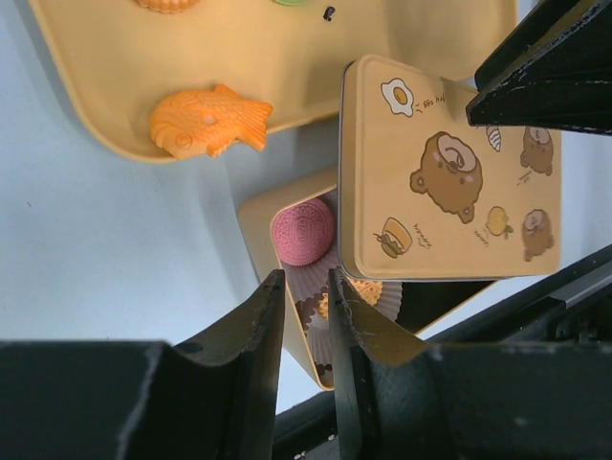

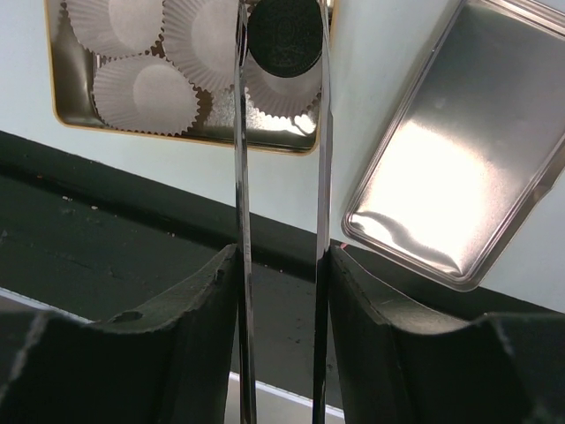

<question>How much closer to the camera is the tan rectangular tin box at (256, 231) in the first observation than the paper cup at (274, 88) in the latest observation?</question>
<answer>0.044 m</answer>
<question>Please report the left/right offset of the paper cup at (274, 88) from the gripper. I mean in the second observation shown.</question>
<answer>Left by 0.007 m</answer>
